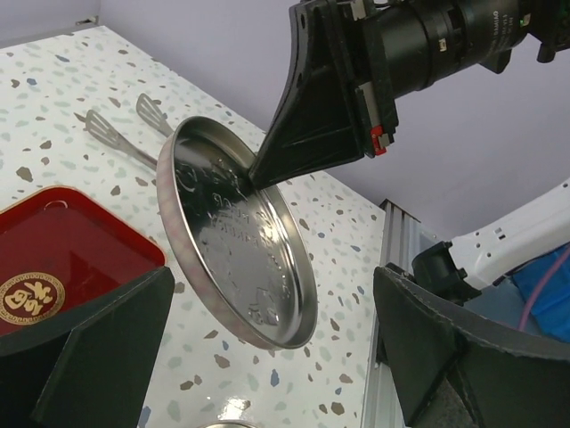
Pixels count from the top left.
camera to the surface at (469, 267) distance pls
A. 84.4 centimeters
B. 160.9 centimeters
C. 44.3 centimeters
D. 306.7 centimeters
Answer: C
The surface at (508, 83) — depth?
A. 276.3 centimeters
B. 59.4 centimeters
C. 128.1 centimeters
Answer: B
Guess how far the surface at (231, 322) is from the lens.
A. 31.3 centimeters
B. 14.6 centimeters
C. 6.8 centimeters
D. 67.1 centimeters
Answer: B
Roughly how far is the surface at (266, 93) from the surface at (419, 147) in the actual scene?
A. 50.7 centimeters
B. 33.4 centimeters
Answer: B
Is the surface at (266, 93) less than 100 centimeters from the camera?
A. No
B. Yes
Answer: B
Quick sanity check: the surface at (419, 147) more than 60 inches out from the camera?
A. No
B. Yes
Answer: A
